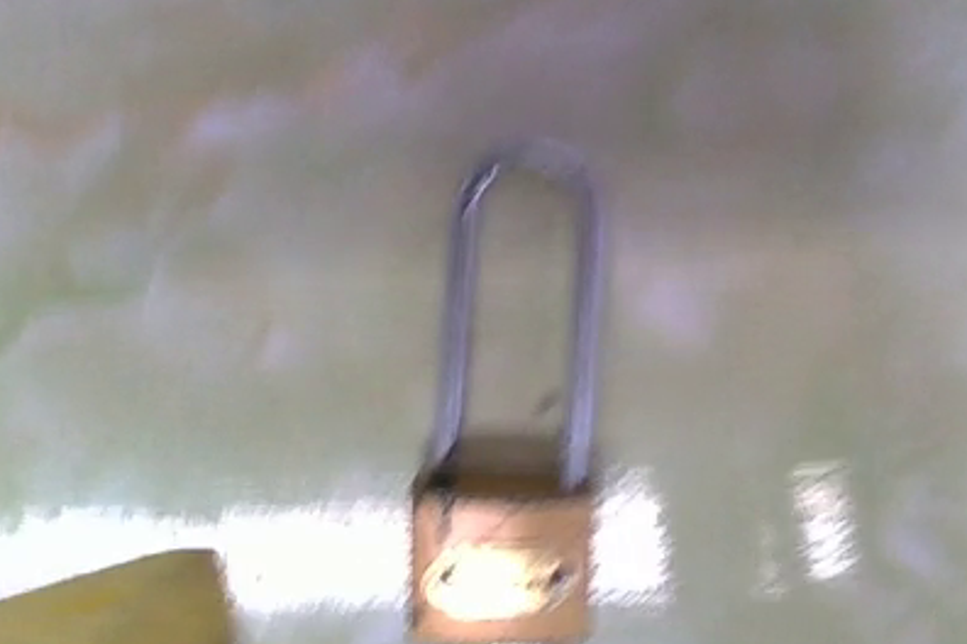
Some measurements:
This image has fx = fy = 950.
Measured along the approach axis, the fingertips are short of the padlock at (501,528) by 1.9 inches.
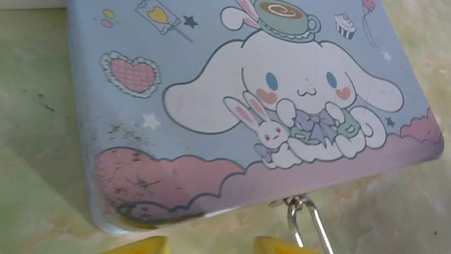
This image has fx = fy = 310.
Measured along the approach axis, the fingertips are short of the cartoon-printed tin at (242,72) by 2.0 inches.
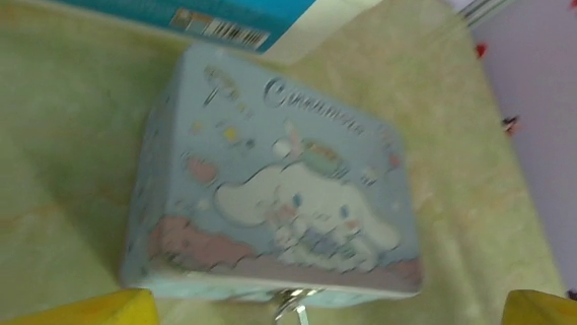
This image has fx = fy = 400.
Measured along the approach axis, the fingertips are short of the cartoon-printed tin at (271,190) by 4.3 inches.
